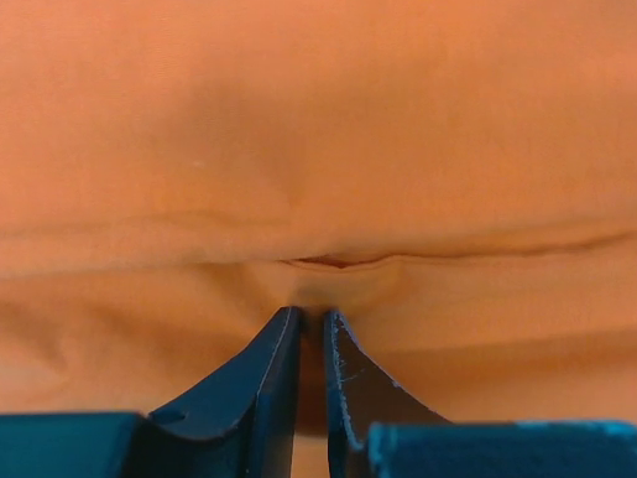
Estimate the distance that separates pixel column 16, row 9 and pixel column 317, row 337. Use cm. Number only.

12.6

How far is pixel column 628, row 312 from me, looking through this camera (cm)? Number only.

13.8

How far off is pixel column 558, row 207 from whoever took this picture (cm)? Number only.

13.2

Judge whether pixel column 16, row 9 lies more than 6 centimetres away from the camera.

Yes.

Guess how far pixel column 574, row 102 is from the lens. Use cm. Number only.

12.8

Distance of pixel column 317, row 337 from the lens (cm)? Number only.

14.5

